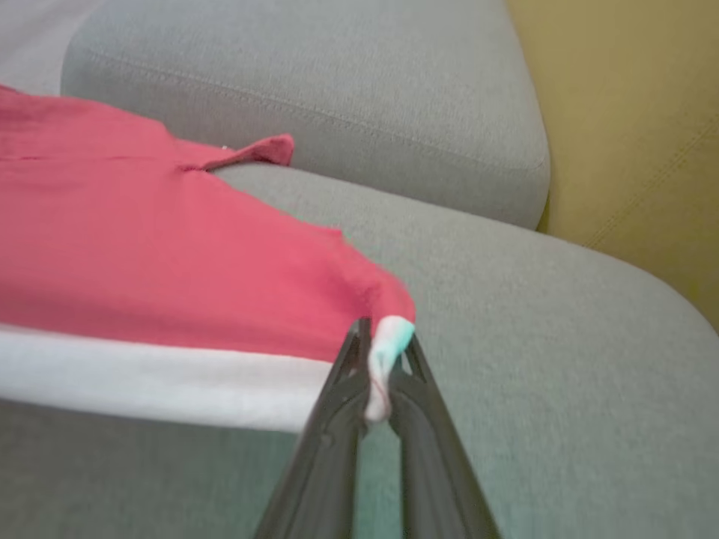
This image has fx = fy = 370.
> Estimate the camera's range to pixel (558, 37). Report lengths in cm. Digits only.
54.9
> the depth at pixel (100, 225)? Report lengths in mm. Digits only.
174
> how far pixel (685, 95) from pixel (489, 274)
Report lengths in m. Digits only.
0.262
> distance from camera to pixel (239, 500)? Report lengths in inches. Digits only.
4.9
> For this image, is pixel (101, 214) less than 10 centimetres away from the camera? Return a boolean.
False
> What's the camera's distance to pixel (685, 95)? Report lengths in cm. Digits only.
31.0
